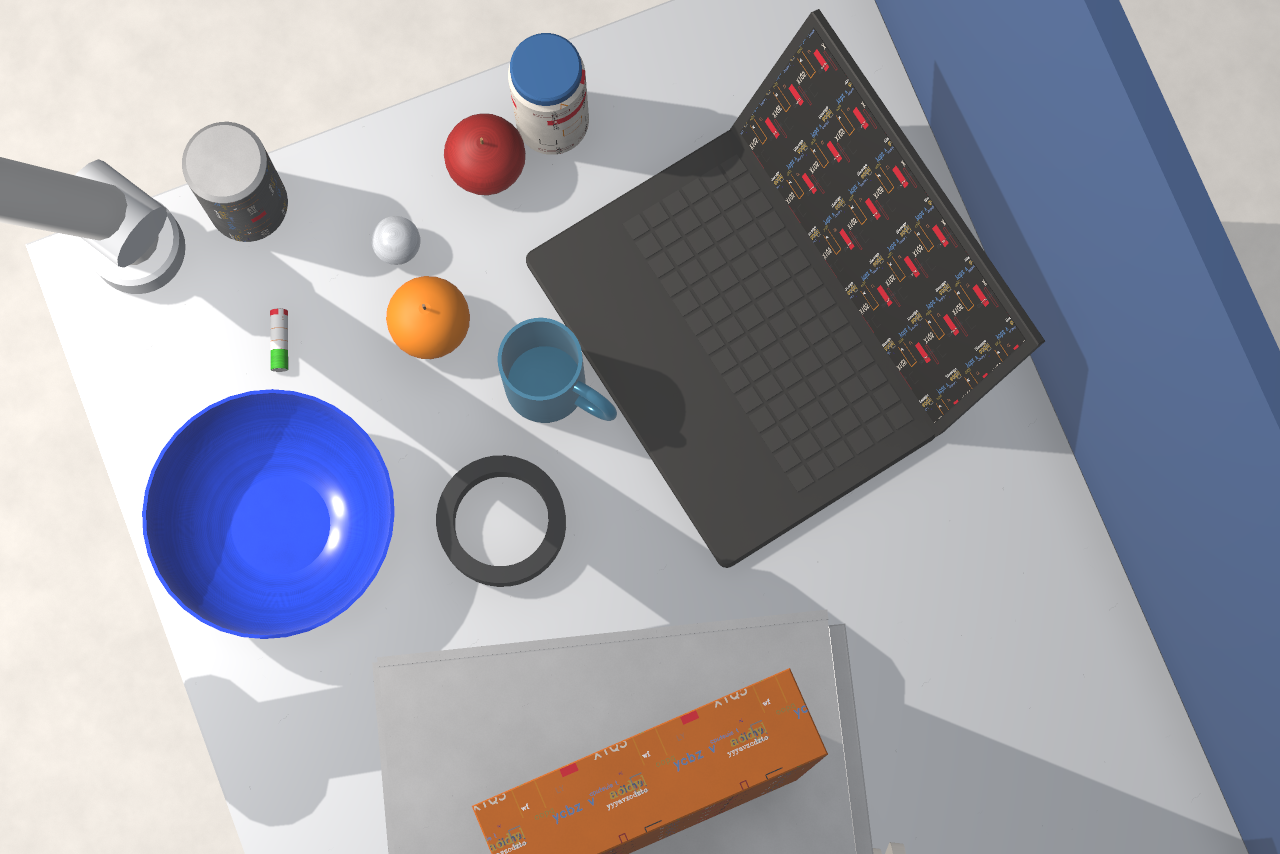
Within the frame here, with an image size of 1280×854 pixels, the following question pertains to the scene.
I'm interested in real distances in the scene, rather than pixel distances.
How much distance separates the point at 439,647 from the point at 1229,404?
70.0 cm

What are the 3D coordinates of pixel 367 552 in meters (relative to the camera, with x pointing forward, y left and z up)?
(1.930, 0.216, -0.099)

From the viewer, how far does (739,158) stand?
200.4 centimetres

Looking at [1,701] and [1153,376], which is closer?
[1153,376]

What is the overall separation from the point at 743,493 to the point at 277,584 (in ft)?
1.245

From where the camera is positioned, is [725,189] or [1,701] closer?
[725,189]

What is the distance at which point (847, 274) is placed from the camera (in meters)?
1.962

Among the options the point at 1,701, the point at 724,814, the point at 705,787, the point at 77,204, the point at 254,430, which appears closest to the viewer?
the point at 705,787

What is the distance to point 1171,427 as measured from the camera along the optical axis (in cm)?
166.9

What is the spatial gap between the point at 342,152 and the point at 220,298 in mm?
158

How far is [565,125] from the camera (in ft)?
6.387

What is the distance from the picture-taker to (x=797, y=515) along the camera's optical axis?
1.949 meters

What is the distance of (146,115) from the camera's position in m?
2.939

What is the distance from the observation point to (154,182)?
292.3cm

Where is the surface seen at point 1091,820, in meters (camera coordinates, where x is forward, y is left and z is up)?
(1.914, -0.354, -0.309)

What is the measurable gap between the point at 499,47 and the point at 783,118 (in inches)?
42.34

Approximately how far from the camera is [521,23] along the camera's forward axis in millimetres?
2959
